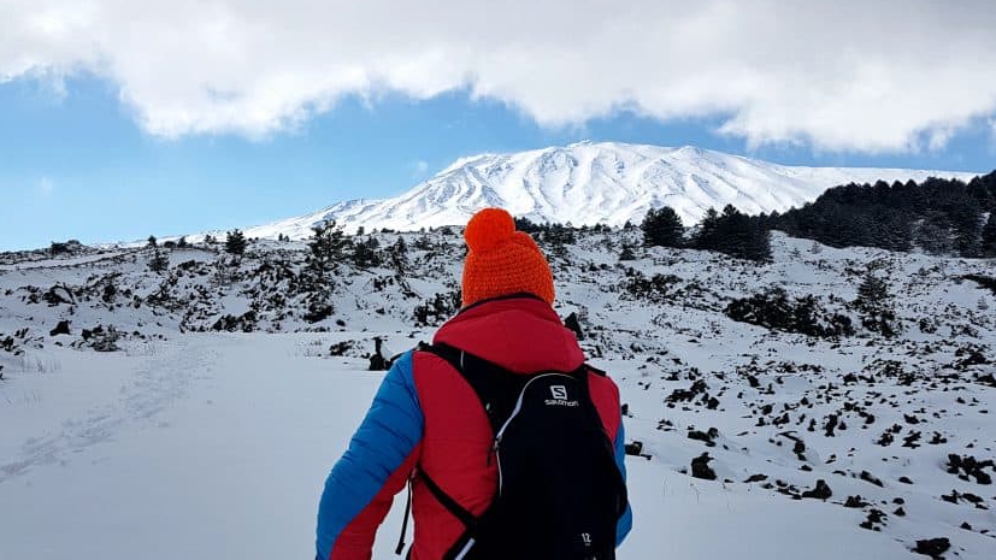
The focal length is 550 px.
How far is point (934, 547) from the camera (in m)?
3.752
